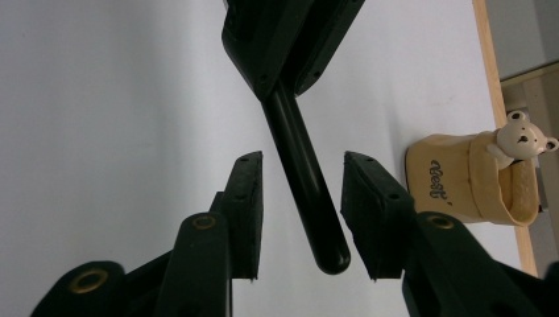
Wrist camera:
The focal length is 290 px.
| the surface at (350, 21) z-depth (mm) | 88 |
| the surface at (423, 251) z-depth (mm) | 61 |
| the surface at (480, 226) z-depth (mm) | 328 |
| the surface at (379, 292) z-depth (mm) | 234 |
